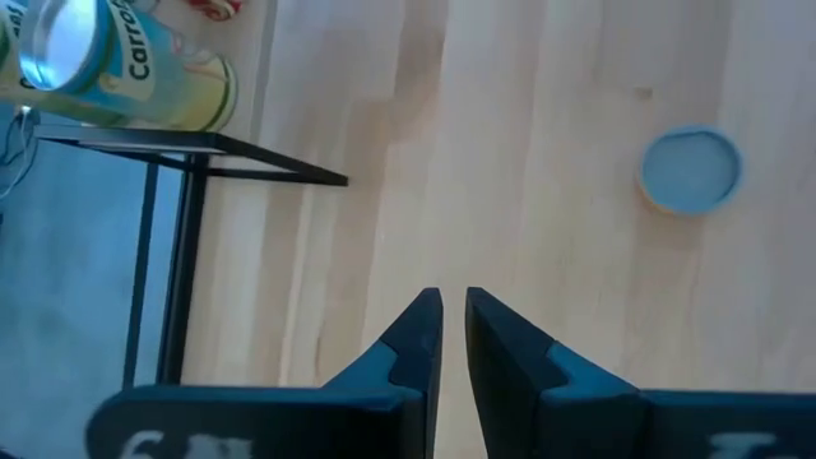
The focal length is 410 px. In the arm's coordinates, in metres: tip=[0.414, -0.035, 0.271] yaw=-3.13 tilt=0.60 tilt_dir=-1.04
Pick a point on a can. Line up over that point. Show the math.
Can: at (103, 55)
Spot straight below the gripper: (524, 302)
Error right in the image ≈ -0.201 m
Error up in the image ≈ 0.136 m
Image right, in the arm's axes = (cos(yaw), sin(yaw)) = (cos(-3.13), sin(-3.13)) = (-1.000, -0.012)
Image up, in the arm's axes = (-sin(yaw), cos(yaw)) = (0.012, -1.000)
Move = error right * image right + error up * image up = -0.201 * (-1.000, -0.012) + 0.136 * (0.012, -1.000) = (0.203, -0.134) m
Goal = tip + move = (0.414, -0.035) + (0.203, -0.134) = (0.617, -0.169) m
Length of the move = sqrt(0.203^2 + (-0.134)^2) = 0.243 m
Lined up to begin with (within 0.02 m)? 0.243 >= 0.02, so no
